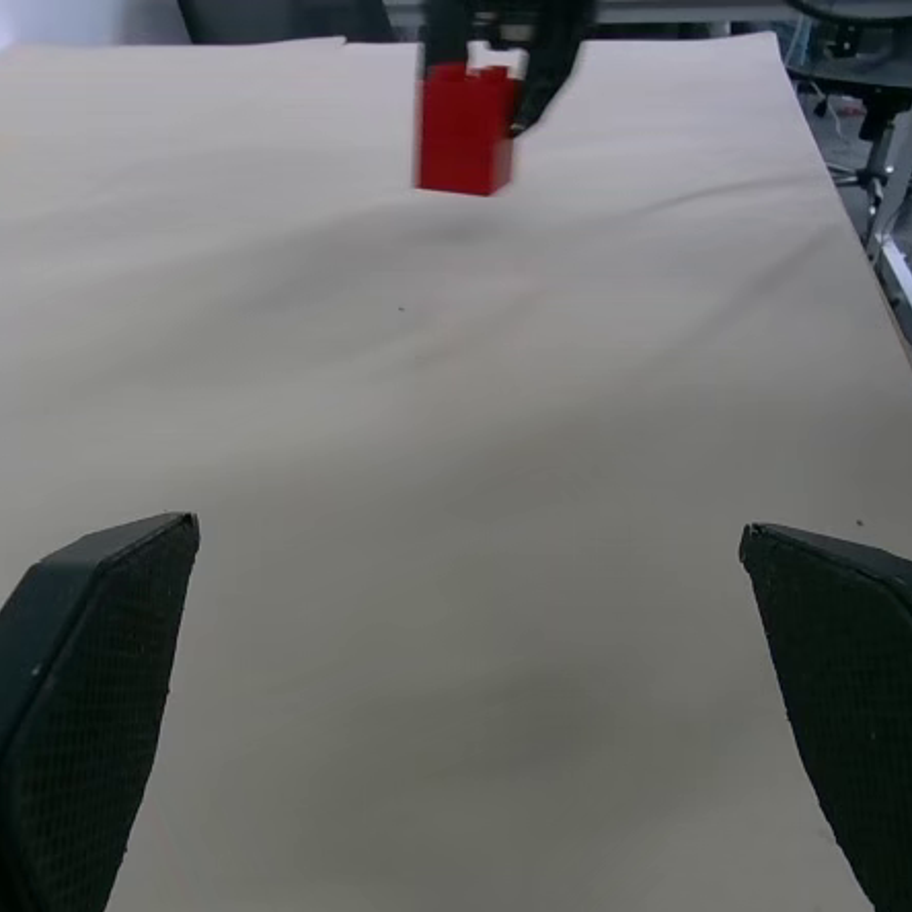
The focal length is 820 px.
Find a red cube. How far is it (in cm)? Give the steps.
Position in the image: (463, 155)
Endpoints: (420, 126), (508, 132)
Apparent span = √((508 − 420)² + (132 − 126)²) = 88 px
Physical span ≈ 3.0 cm
Depth = focal length × physical span / apparent span = 820 × 3.0 / 88 = 28.0 cm
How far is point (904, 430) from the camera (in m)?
0.247
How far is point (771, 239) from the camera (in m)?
0.362
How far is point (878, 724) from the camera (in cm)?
7.3
